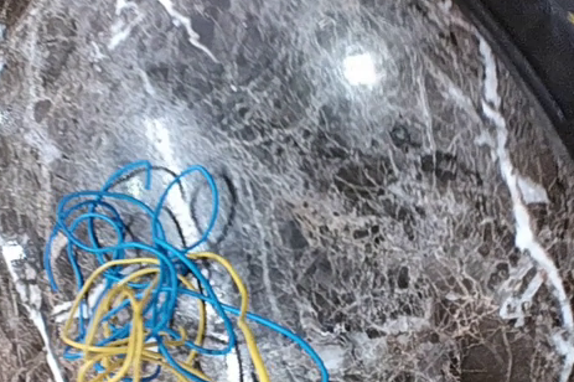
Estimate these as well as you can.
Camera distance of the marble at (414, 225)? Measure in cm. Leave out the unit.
14.8

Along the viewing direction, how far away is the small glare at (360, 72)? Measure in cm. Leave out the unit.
16.2

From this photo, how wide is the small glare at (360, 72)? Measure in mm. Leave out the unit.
13

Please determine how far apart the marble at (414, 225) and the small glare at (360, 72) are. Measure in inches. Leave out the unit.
2.5

